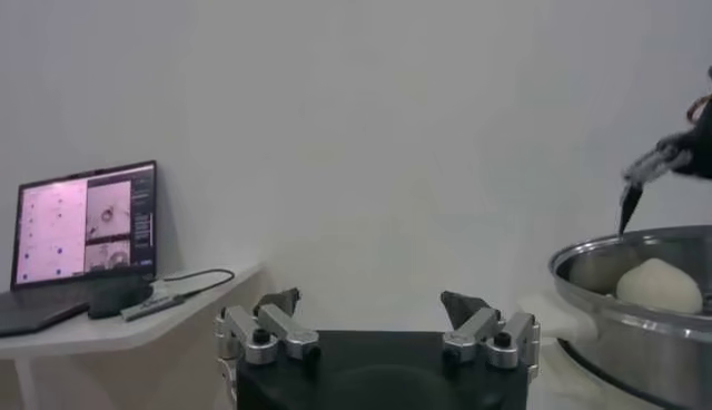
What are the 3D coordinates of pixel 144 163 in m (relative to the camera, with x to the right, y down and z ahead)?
(-0.482, -0.098, 0.820)

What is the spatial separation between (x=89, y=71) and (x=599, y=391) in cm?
111.7

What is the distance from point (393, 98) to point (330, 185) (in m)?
0.212

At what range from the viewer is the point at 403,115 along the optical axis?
0.717 metres

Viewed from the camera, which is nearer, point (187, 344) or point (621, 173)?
point (621, 173)

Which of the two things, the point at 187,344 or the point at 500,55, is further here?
the point at 187,344

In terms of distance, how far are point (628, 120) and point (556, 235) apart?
0.765 ft

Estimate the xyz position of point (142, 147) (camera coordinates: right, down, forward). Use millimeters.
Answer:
(-494, -135, 836)

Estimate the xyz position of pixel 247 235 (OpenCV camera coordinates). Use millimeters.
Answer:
(-238, 63, 791)

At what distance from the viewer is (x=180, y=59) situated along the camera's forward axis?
31.95 inches

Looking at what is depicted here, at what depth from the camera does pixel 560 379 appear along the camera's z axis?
34.7 centimetres

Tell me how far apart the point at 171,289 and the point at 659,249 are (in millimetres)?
726

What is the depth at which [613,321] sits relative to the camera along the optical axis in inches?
11.58

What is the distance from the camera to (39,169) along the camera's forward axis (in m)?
0.896

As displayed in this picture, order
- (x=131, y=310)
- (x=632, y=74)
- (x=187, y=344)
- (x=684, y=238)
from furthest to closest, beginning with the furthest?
1. (x=187, y=344)
2. (x=632, y=74)
3. (x=131, y=310)
4. (x=684, y=238)

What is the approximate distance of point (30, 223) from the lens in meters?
0.843

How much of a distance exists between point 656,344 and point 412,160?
0.501 metres

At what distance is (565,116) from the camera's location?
2.159 feet

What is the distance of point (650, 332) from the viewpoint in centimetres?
27.0

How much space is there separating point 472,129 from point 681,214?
381 millimetres

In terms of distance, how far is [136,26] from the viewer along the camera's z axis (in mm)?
831

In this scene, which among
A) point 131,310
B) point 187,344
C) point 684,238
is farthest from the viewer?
point 187,344

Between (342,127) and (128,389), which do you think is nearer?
(342,127)
